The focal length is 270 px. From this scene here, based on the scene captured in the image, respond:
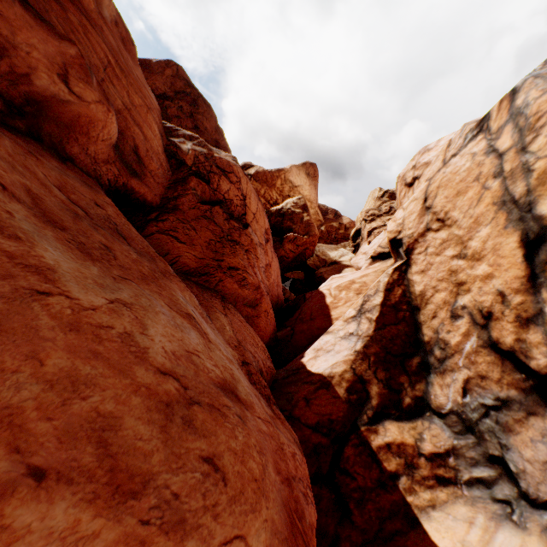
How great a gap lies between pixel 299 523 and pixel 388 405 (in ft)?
23.4

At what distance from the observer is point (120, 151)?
13.6m

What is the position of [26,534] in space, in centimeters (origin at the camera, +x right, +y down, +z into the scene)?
(-269, 284, 297)

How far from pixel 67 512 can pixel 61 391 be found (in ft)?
4.66

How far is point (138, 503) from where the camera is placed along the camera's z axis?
3.72 m

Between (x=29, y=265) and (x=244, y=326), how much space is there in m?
9.25

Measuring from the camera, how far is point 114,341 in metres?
4.82

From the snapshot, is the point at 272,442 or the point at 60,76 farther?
the point at 60,76

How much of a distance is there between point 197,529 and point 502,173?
13.6 meters

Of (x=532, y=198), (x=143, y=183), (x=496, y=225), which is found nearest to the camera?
(x=532, y=198)

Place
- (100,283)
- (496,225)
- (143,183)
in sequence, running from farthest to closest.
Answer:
(143,183) → (496,225) → (100,283)

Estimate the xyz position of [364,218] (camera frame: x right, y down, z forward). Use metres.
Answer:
(15.10, -9.15, 45.38)

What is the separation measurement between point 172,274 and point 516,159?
12865 mm

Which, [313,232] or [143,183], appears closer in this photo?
[143,183]

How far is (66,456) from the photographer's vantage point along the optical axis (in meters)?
3.52

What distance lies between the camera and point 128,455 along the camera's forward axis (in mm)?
3957

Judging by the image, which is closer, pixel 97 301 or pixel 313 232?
pixel 97 301

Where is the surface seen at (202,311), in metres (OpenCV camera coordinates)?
(-2.52, 1.34, 9.66)

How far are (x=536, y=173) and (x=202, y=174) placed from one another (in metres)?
17.8

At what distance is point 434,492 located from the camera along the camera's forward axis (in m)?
9.44

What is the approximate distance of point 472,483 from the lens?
371 inches

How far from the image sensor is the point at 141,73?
20.0m

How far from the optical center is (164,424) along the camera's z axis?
4.54 metres
